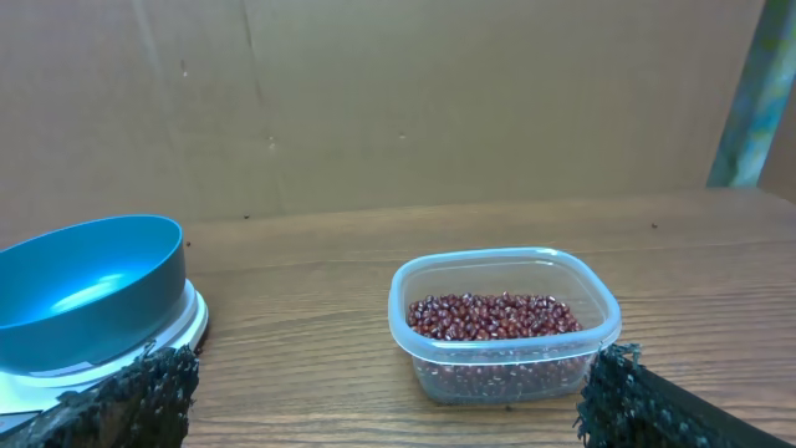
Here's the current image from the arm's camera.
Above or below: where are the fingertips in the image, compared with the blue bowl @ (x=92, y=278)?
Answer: below
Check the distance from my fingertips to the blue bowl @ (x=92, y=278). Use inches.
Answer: about 16.6 in
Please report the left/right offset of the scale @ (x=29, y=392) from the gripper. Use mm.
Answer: 280 mm to the left
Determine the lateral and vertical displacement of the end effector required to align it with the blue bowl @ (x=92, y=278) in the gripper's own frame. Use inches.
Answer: 11.8 in to the left and 5.6 in down
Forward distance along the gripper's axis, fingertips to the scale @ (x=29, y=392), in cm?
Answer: about 15.1 cm
